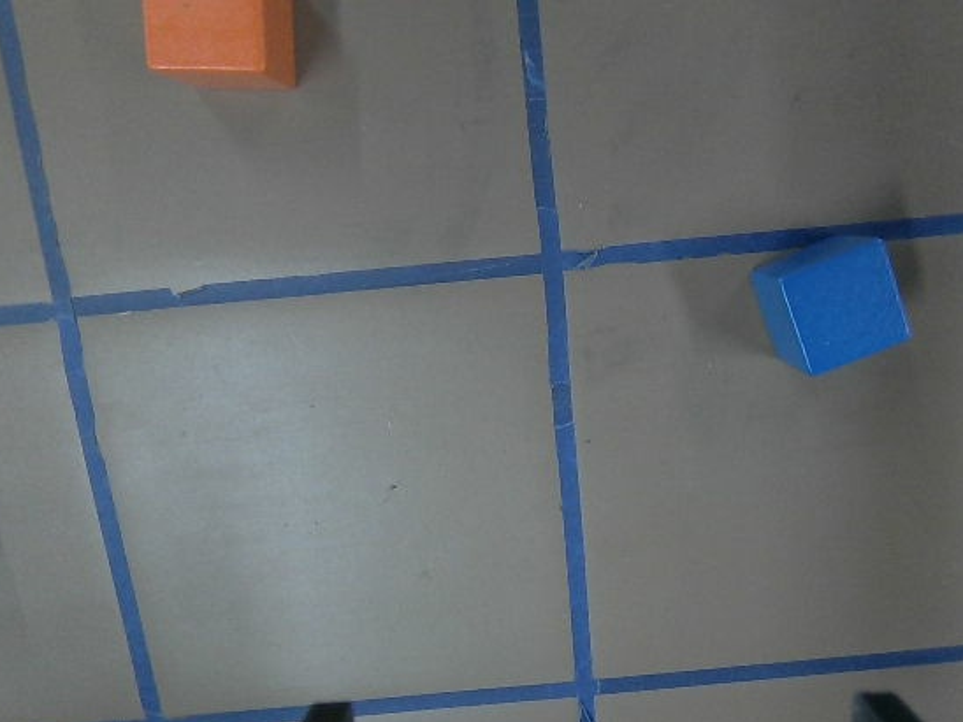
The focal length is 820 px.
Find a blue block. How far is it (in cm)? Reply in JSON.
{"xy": [833, 311], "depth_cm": 36.6}
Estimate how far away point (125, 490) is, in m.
0.436
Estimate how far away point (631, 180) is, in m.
0.402
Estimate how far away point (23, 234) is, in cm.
40.3
